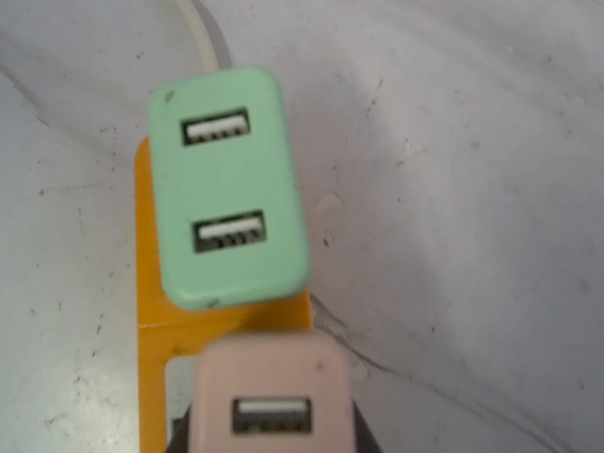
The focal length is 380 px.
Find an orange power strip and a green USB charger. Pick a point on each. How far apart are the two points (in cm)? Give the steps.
Orange power strip: at (175, 332), depth: about 10.4 cm
Green USB charger: at (227, 201), depth: about 6.4 cm
Difference in the image plane: about 3.9 cm
Depth difference = 10.4 - 6.4 = 4.0 cm
Straight-line distance = sqrt(difference in the image plane^2 + depth difference^2) = sqrt(3.9^2 + 4.0^2) = 5.6 cm
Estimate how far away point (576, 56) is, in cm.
15.4
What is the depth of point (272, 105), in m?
0.068
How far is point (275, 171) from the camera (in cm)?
6.5
